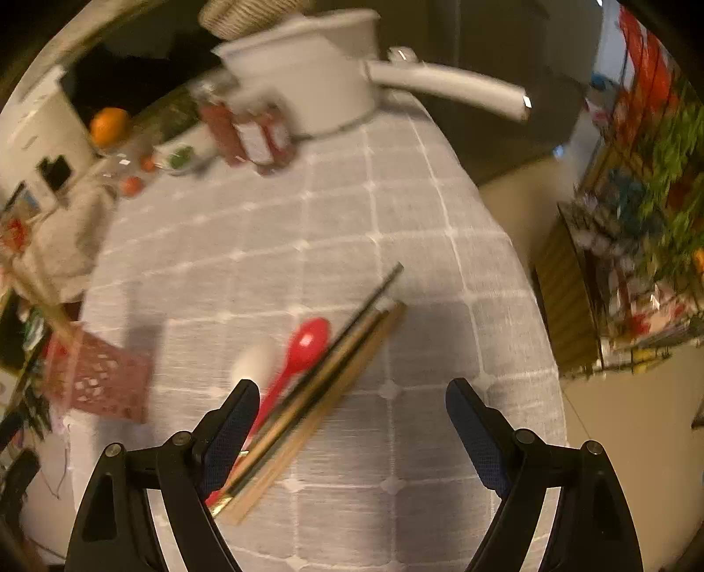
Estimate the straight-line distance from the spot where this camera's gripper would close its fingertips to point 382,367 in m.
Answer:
0.071

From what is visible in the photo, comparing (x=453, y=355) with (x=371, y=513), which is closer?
(x=371, y=513)

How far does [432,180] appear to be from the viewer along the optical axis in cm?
26.6

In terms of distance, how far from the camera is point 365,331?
0.210 m

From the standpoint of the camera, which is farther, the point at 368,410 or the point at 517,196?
the point at 517,196

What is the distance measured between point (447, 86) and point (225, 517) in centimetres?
48.0

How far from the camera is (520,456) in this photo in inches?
2.36

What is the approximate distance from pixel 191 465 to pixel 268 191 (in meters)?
0.307

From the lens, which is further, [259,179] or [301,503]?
[259,179]

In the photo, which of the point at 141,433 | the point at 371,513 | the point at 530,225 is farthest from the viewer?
the point at 530,225

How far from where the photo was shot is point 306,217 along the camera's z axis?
268 millimetres

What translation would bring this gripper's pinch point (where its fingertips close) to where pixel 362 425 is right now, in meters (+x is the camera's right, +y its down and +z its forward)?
(0.005, 0.046, 0.052)

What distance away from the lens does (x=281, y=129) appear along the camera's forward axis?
258 mm

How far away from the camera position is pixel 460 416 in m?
0.090

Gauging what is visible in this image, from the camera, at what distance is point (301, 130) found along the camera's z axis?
0.305 meters

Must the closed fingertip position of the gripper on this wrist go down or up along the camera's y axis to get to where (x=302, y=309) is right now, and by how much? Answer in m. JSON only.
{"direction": "up", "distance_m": 0.037}

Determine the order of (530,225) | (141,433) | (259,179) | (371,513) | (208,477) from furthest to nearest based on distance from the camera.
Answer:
(530,225), (259,179), (141,433), (371,513), (208,477)

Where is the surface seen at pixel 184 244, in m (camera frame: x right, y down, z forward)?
(-0.208, -0.080, 0.279)

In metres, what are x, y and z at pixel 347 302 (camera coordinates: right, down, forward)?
(-0.005, -0.006, 0.223)

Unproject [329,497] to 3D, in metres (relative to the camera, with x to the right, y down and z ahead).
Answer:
(-0.018, 0.135, 0.160)

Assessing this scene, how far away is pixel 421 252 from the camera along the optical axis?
23.3 cm

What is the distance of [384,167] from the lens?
0.930ft

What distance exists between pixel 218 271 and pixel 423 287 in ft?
0.664

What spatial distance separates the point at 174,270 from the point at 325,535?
0.306 m

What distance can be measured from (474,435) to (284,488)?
0.156m

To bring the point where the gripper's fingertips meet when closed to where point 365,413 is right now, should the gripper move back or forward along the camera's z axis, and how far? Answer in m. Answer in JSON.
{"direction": "forward", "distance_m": 0.055}

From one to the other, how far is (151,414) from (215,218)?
0.236m
